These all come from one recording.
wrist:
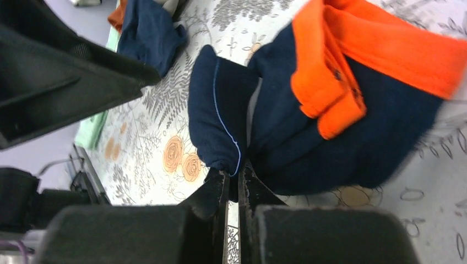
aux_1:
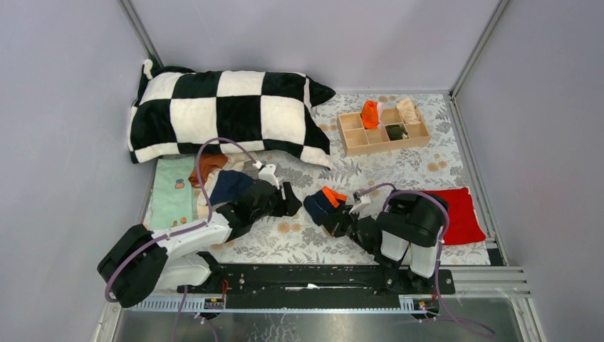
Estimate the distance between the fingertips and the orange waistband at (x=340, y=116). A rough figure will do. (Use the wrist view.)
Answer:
3 in
